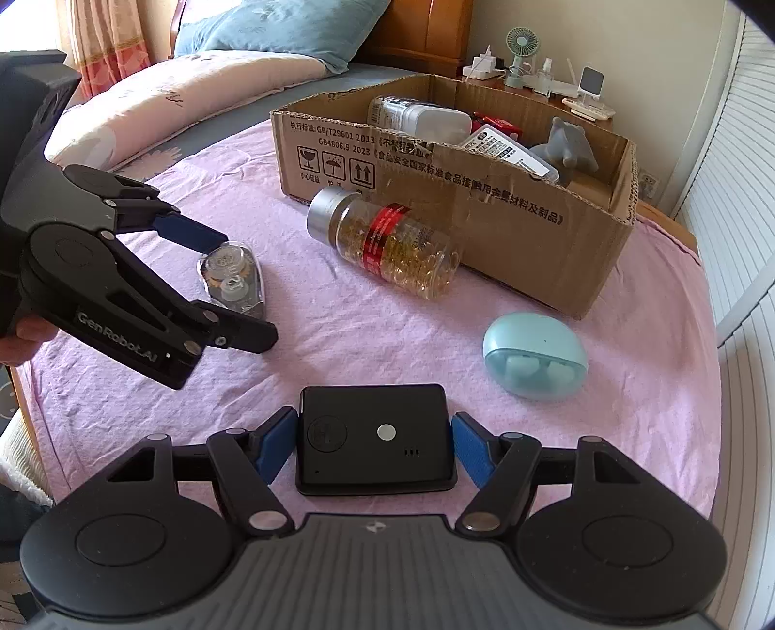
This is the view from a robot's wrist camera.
Carrying the small bottle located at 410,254 to the cardboard box located at 550,241 means a horizontal move to the right in the frame.
In this photo, the way the pillow located at 329,31 must go, left or right, to reach the cardboard box located at 550,241 is right.
Vertical direction in the photo, the pillow located at 329,31 to the small bottle: down.
The pale blue earbud case located at 534,355 is placed, relative to the pillow located at 329,31, to the right in this shot.
the pillow located at 329,31 is the destination; in depth from the camera, the pale blue earbud case located at 534,355 goes farther
Pushing the cardboard box located at 550,241 to the pillow located at 329,31 moves it, in depth from the camera, farther
In distance from the camera, the small bottle compared with the pillow located at 329,31 is closer.
Vertical direction in the photo, the pillow located at 329,31 to the pale blue earbud case located at 534,355: down.
